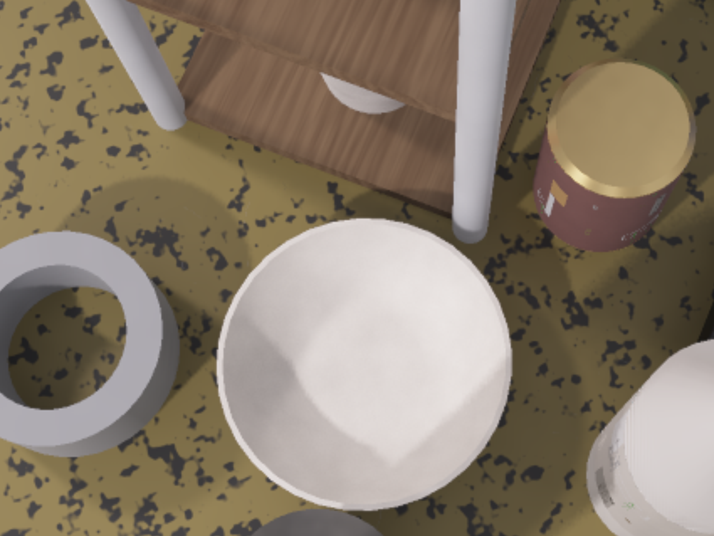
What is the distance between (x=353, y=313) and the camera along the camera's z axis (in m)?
0.730

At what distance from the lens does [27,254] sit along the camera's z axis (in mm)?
704

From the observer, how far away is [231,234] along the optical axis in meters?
0.750

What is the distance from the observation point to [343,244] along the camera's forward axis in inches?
28.25

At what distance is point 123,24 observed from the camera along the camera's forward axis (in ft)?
2.073

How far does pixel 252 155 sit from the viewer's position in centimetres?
76.1

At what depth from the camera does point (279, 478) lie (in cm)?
67.6

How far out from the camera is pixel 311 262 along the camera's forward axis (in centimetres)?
72.0
